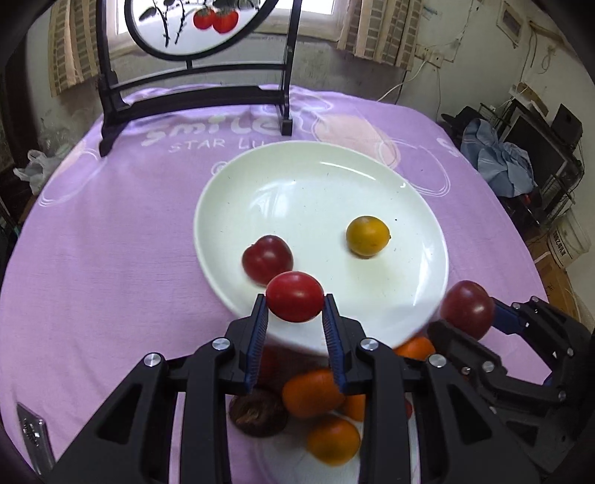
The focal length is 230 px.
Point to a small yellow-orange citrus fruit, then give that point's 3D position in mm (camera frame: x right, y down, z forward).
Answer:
(367, 237), at (67, -7, 200)

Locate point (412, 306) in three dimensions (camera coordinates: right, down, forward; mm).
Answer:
(110, 57, 187)

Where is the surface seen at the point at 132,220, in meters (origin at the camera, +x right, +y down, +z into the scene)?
(-0.186, -0.028, 0.214)

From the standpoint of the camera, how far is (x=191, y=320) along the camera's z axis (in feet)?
0.562

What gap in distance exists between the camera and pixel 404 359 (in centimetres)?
7.4

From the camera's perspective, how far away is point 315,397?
121 mm

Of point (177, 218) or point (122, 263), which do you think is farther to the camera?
point (177, 218)

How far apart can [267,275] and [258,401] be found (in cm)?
9.4

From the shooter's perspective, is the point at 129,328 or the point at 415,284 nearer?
the point at 129,328

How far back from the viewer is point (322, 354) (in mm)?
138

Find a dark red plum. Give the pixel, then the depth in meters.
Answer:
[266,258], 0.166 meters

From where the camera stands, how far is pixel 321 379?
0.418 ft

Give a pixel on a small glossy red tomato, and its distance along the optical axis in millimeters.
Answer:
(294, 297), 111 millimeters

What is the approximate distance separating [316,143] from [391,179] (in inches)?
4.34

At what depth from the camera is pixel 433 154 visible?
37.6 centimetres

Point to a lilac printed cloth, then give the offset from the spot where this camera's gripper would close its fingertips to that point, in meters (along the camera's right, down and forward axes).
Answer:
(112, 261), offset (-0.191, -0.018, 0.054)

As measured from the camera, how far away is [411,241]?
24.1 centimetres

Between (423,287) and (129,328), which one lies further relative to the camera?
(423,287)

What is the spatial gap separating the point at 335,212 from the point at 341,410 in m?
0.199

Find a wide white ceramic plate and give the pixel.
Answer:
(319, 186)

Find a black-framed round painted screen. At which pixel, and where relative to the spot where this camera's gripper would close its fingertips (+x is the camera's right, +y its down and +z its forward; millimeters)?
[193,96], offset (-183, -305, 193)

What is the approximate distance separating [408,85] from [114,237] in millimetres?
1283

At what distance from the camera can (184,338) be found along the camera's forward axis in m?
0.162
